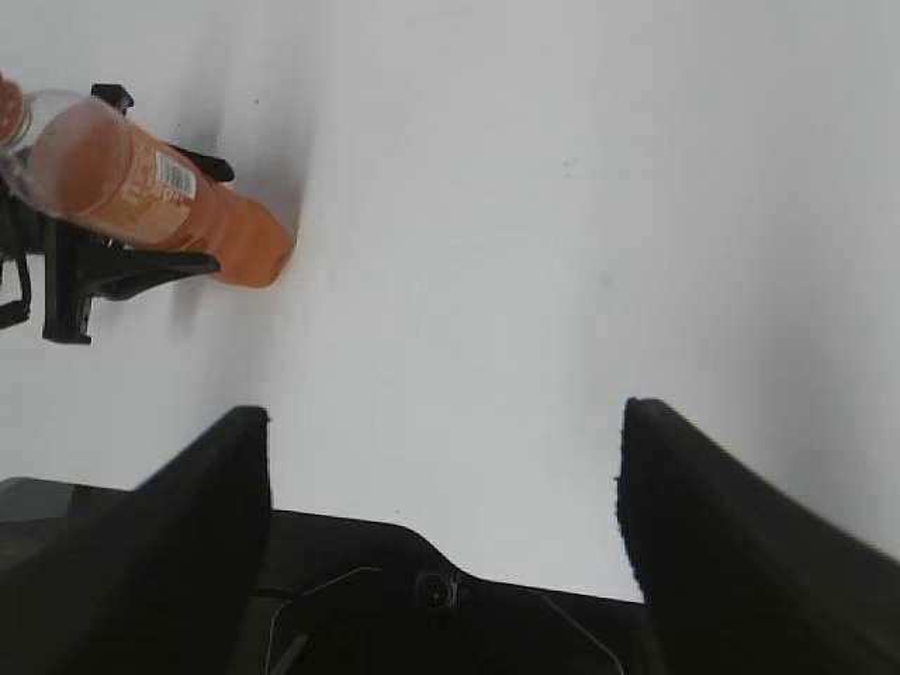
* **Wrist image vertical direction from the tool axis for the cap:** up
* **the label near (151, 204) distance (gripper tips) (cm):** 30
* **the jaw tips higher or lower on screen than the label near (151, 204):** lower
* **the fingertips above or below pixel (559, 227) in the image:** below
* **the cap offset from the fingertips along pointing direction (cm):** 21
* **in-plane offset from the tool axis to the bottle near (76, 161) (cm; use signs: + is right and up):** (-17, 0)
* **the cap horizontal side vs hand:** left
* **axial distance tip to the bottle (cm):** 23
